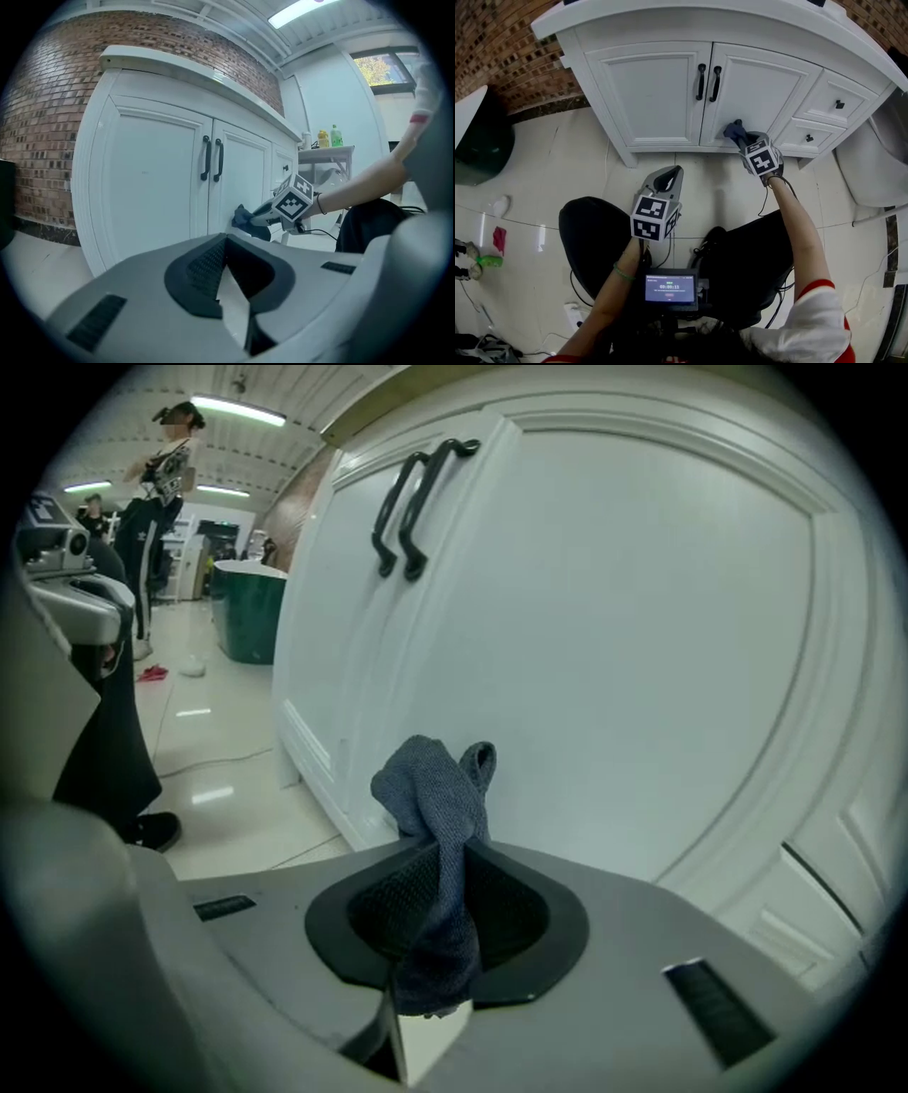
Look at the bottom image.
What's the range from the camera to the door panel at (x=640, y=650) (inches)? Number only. 3.1
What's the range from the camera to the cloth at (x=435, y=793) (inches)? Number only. 4.0
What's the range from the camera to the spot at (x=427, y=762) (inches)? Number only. 4.2
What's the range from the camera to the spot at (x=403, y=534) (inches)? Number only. 4.3
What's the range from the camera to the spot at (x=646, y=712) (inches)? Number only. 3.2
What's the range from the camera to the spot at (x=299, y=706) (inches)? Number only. 12.0
